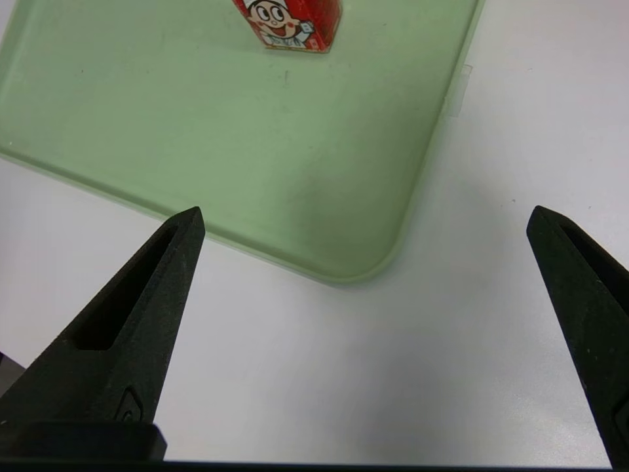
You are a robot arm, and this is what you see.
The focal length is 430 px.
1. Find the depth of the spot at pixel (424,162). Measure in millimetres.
about 238 millimetres
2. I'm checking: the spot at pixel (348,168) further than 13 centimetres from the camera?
yes
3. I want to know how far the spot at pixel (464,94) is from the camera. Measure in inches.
about 9.4 inches
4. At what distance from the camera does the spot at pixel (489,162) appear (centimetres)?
about 22.7 centimetres
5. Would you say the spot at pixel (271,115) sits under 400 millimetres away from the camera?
yes
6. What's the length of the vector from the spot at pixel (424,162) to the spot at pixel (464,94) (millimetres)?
about 45 millimetres
